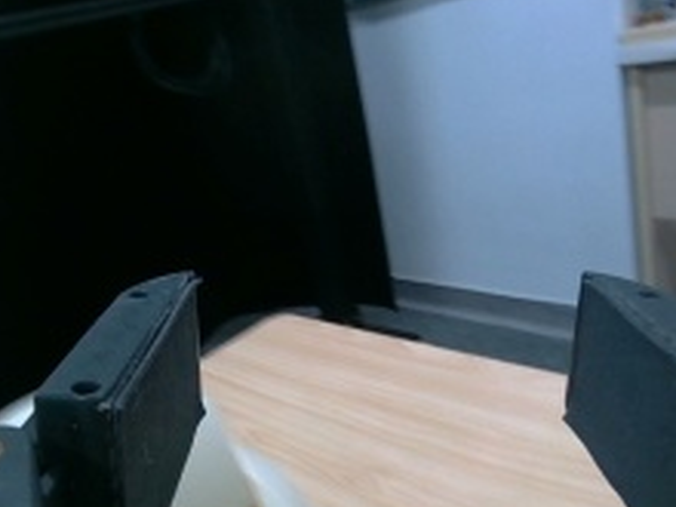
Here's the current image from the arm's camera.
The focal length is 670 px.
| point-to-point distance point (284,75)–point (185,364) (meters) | 1.56 |
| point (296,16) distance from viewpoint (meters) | 1.61 |
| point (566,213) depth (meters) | 1.60 |
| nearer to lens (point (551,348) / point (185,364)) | point (185,364) |
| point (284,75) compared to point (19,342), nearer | point (19,342) |
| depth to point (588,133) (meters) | 1.50 |
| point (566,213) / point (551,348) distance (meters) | 0.34 |
